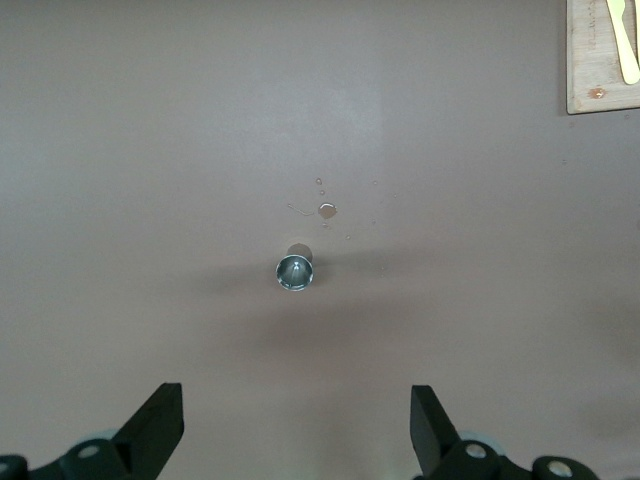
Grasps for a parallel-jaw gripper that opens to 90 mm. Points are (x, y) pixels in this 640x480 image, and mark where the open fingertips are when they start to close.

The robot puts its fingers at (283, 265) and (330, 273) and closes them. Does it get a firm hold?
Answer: No

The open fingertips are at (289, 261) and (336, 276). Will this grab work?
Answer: No

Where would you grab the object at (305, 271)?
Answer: [[271, 262], [319, 274]]

